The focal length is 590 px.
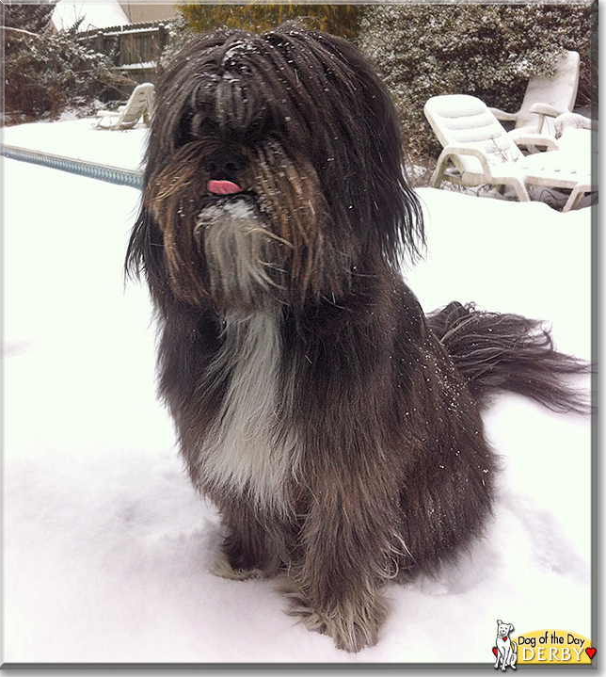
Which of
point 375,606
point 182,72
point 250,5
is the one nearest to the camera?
point 182,72

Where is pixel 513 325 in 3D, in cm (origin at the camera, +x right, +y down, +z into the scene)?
(77, -5, 215)

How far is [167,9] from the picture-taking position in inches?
97.0

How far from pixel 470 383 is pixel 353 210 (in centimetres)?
104

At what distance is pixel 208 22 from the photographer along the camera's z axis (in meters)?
2.26

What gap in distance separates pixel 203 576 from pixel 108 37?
2.68 metres

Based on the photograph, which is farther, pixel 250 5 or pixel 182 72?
pixel 250 5

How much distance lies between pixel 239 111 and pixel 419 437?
0.85 metres

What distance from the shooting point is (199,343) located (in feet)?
4.31

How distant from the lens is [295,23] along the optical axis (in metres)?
1.34

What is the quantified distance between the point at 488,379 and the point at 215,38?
4.58 ft

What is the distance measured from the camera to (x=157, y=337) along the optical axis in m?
1.55

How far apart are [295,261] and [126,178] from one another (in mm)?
2998

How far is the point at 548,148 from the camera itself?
5.39 metres

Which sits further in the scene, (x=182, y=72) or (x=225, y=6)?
(x=225, y=6)

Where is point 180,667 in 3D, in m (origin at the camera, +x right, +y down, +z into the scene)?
(-0.28, 0.74, 1.32)

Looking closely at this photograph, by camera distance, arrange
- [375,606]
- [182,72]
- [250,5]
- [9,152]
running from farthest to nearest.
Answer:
[9,152], [250,5], [375,606], [182,72]

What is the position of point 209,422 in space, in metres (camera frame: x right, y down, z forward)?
(-0.21, 0.19, 1.33)

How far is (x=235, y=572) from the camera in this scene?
62.6 inches

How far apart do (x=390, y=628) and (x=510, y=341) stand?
1.09m

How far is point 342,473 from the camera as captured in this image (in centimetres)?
128

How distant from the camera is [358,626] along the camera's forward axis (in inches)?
55.4

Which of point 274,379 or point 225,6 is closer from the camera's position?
point 274,379
